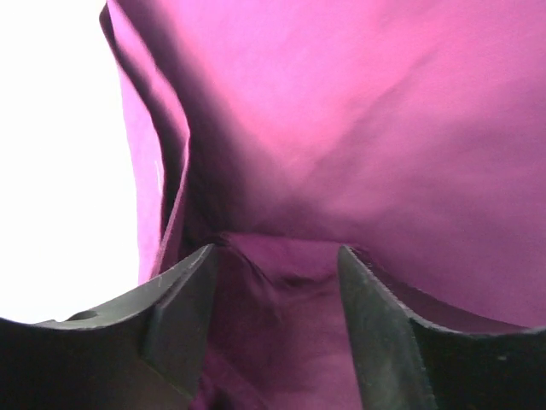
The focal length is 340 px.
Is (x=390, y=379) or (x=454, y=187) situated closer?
(x=390, y=379)

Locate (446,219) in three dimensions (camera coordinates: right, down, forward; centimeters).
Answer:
(5.9, 0.3, 11.8)

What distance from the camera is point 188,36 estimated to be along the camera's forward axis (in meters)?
0.18

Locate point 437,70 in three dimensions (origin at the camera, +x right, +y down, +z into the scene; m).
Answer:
(0.048, -0.043, 0.102)

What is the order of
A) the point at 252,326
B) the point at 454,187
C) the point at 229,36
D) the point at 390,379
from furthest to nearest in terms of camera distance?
1. the point at 252,326
2. the point at 229,36
3. the point at 454,187
4. the point at 390,379

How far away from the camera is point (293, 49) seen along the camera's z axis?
5.40 inches

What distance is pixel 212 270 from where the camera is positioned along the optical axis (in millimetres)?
138

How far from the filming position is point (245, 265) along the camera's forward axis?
193mm

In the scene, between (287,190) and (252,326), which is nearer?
(287,190)

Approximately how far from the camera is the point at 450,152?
10.8 centimetres

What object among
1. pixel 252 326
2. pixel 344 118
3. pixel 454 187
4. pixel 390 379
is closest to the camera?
pixel 390 379

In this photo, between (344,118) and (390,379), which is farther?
(344,118)

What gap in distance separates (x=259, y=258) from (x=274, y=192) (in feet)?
0.12

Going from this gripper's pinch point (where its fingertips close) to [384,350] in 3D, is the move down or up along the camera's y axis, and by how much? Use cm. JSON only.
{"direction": "down", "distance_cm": 1.8}

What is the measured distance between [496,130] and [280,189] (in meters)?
0.10

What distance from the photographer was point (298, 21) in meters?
0.13

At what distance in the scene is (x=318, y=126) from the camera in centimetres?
14.3

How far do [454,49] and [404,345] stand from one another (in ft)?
0.27

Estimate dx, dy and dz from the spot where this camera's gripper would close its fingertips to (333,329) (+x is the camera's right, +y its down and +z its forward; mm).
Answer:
(29, 43, 21)

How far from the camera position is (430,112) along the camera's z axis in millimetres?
108

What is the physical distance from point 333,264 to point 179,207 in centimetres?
8.2

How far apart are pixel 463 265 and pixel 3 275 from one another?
0.43 metres

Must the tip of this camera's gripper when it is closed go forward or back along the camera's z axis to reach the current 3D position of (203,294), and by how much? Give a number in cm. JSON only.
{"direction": "back", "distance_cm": 2.8}

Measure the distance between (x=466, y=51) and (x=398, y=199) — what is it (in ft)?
0.18

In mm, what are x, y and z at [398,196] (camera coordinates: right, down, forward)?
(45, -5, 128)

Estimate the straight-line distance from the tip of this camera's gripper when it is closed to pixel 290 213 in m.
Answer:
0.03

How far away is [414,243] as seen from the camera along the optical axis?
0.426ft
